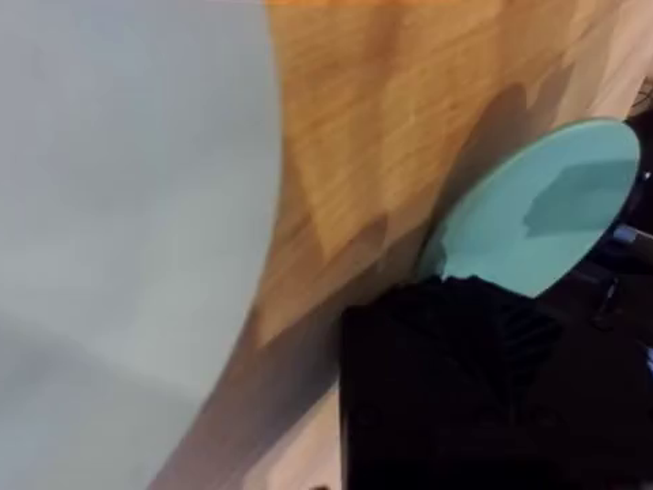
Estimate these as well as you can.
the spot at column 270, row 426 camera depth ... 144 mm
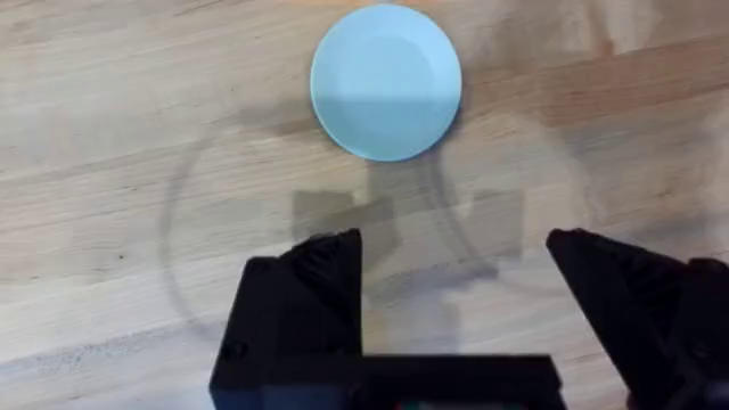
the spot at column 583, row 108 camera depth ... 333 mm
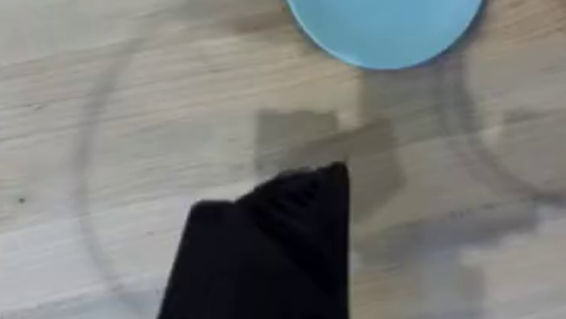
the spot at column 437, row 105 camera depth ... 324 mm
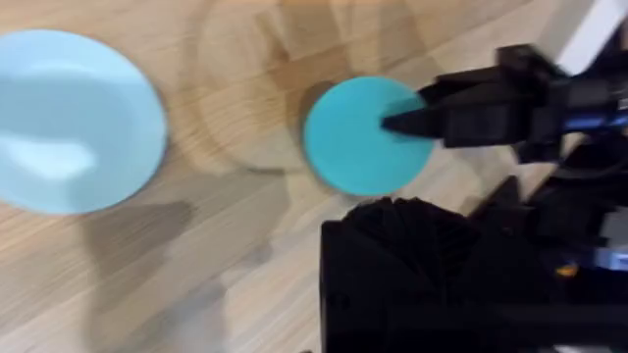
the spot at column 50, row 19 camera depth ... 221 mm
